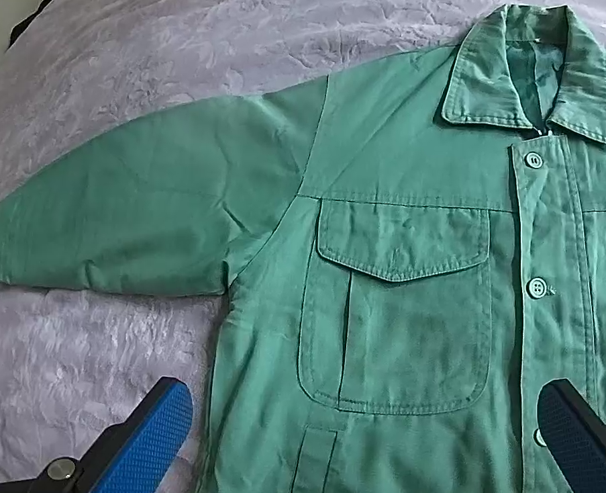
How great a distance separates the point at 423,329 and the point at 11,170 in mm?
631

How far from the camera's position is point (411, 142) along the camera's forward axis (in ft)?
1.198

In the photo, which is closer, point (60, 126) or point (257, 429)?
point (257, 429)

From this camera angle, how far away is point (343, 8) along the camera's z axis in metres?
0.476

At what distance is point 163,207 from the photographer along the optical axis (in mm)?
404

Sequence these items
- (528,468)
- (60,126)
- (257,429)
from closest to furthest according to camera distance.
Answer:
(528,468), (257,429), (60,126)

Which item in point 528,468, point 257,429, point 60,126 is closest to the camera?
point 528,468

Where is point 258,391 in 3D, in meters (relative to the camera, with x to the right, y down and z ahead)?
(-0.037, 0.111, 0.305)

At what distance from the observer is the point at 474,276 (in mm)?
304

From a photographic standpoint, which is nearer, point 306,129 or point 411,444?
point 411,444

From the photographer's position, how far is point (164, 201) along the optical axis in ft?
1.336

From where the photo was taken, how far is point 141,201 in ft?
1.366

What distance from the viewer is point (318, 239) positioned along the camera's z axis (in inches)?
13.90

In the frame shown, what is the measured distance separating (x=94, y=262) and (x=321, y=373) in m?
0.273

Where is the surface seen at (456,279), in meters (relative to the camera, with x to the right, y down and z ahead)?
(0.120, 0.025, 0.309)

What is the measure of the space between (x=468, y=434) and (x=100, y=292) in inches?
14.77

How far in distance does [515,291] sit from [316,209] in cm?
18.2

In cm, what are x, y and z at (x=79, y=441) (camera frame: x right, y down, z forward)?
(-22.6, 18.5, 33.2)

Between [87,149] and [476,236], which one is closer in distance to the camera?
[476,236]

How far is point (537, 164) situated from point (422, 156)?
0.106 meters

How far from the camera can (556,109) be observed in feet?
1.096

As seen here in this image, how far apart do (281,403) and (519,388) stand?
0.177 metres

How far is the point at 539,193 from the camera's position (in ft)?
1.029
